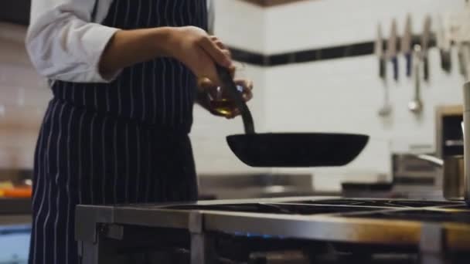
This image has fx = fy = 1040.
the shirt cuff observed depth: 7.0 feet
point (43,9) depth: 7.2 feet
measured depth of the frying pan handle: 6.8 feet
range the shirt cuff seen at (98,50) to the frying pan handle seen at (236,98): 1.0 feet
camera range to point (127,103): 7.7 feet
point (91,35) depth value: 7.0 feet
